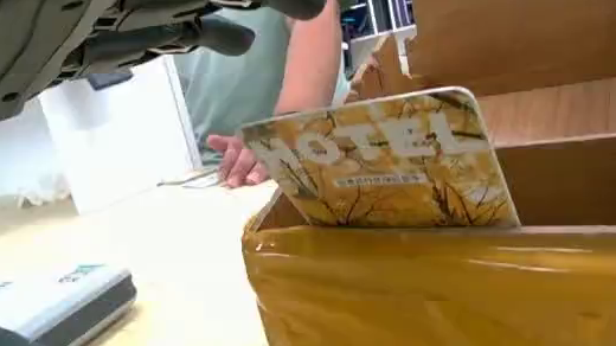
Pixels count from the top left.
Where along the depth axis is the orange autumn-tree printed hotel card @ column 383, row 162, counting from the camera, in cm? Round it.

11 cm

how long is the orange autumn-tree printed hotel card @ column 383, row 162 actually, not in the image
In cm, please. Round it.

5 cm

